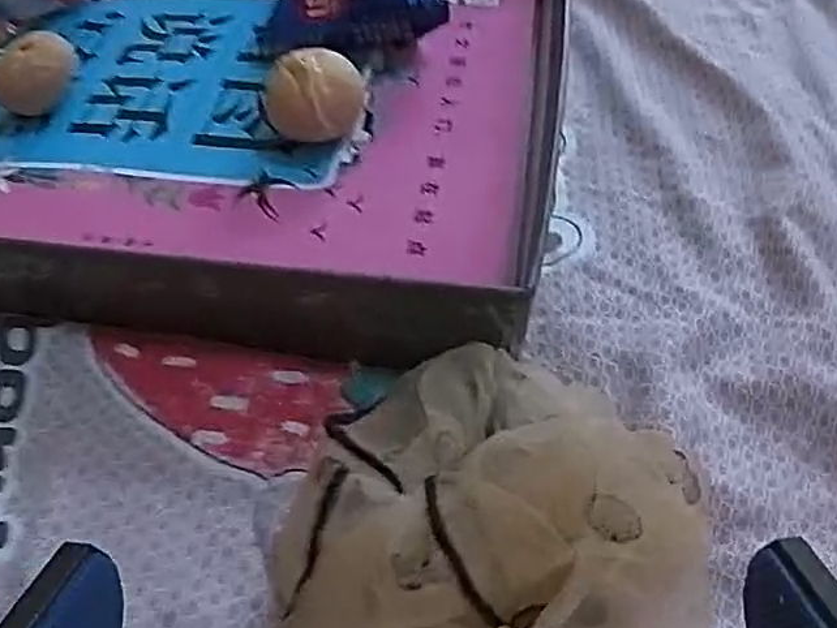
[request] To push the box at x=153, y=203 off the farther of the photo's left and right edges, which side of it do I poke, left or right?
[reply] Left
[request] To push the box at x=153, y=203 off the nearer of the photo's left and right edges, which side of it do I poke, left or right?
[reply] Right
